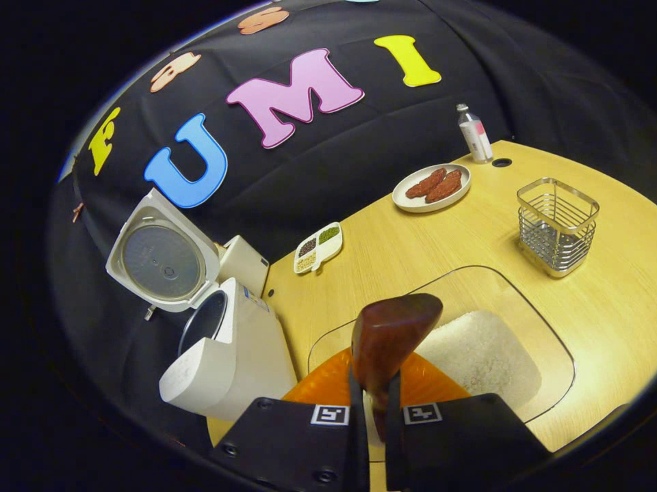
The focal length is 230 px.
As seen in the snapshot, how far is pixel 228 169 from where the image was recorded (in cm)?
62.2

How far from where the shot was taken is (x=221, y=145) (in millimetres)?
575

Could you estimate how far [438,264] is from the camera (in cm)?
32.4

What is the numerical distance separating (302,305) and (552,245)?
478 millimetres

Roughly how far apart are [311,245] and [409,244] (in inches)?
11.72

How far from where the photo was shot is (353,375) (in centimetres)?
9.2

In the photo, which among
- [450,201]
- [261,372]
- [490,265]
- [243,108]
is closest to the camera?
[261,372]

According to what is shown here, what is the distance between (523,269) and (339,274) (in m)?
0.36

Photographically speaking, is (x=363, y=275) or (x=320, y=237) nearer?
(x=363, y=275)

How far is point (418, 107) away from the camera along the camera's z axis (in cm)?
56.4

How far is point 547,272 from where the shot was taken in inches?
6.95

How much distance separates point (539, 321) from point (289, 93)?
0.82 metres

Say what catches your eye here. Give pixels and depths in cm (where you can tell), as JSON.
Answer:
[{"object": "spoon", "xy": [389, 335], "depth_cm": 7.6}, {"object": "glass dish", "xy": [549, 342]}, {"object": "rice cooker", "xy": [228, 356], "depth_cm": 20.2}, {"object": "wire chopstick holder", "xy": [556, 225]}]

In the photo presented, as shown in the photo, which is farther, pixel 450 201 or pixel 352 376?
pixel 450 201

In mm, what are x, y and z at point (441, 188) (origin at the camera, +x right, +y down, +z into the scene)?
(256, -154, 447)

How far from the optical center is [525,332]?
0.15m

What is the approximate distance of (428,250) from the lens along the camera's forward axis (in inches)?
14.26

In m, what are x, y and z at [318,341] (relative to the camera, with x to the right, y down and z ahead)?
(-0.025, 0.193, 0.364)
